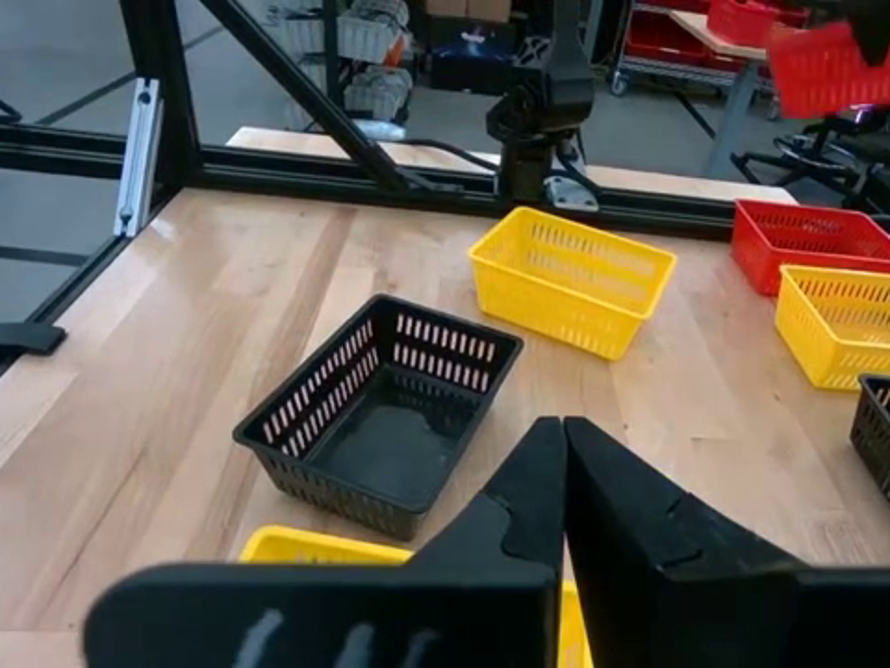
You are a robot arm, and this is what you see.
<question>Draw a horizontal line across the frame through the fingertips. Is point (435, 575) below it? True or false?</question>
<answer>True.</answer>
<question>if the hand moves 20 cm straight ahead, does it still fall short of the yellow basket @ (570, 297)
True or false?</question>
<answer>True.</answer>
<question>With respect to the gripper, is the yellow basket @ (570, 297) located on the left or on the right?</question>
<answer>right</answer>
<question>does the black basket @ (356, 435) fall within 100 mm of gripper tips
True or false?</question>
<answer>False.</answer>
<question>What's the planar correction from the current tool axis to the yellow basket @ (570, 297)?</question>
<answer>Right: 3.9 cm / down: 7.4 cm.</answer>
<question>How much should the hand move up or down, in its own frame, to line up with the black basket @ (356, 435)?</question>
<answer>Down: 13.7 cm.</answer>
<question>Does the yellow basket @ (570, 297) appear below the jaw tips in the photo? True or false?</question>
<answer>False.</answer>
